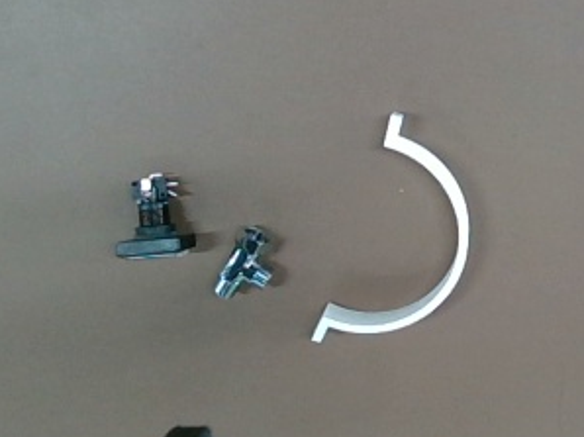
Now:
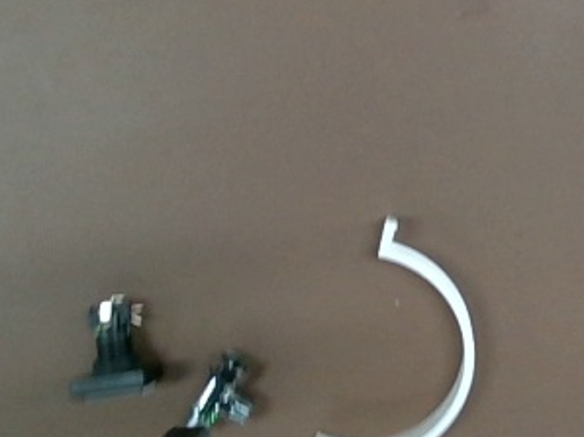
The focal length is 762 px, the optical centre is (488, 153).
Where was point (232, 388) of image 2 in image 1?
[254, 259]
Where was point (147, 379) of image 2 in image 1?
[182, 246]
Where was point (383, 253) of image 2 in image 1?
[388, 144]
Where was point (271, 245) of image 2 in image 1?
[290, 133]
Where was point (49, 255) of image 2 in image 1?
[98, 134]
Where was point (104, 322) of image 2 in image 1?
[145, 195]
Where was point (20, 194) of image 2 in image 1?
[72, 79]
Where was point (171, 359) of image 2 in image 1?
[202, 230]
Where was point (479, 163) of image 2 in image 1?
[478, 66]
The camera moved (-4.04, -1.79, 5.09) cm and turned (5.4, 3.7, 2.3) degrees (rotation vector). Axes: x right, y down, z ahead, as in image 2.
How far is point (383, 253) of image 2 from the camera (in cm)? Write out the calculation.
Match in image 1: (388, 144)
Lens distortion: small
Corrected for the turn = (388, 144) rotated by (-5.4, -3.7, -2.3) degrees = (338, 221)
Shift in x = 338 - 383 = -45 px
Pixels from centre = 338 - 488 = -150 px
Depth = (focal length * move right - pixels from centre * move ahead) / shift = (762 * (-4.04) - (-150) * 5.09) / (-45) = (-3078.48 - (-763.5)) / (-45) = -2314.98 / (-45) = 51.4 cm
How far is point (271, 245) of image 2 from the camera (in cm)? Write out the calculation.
Match in image 1: (290, 133)
Lens distortion: small
Corrected for the turn = (290, 133) rotated by (-5.4, -3.7, -2.3) degrees = (237, 214)
Shift in x = 237 - 271 = -34 px
Pixels from centre = 237 - 488 = -251 px
Depth = (focal length * move right - pixels from centre * move ahead) / shift = (762 * (-4.04) - (-251) * 5.09) / (-34) = (-3078.48 - (-1277.59)) / (-34) = -1800.89 / (-34) = 53.0 cm
